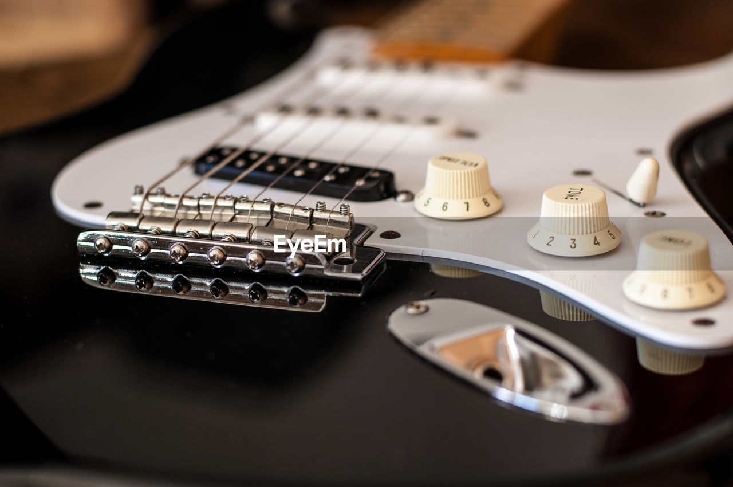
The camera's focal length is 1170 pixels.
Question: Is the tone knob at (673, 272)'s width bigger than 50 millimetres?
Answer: no

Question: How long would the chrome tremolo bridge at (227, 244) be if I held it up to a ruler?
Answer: 87 millimetres

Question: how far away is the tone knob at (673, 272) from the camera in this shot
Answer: 295 millimetres

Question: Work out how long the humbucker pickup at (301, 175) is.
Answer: 64 millimetres

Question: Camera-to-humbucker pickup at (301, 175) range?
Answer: 374 millimetres

